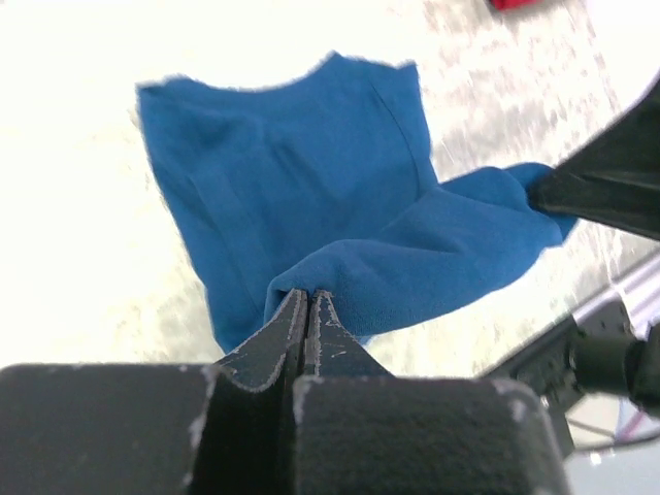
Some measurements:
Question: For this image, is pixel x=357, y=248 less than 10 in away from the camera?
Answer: yes

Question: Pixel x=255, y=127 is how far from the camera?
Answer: 31.5 cm, roughly.

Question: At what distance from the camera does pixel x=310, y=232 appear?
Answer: About 32.8 cm.

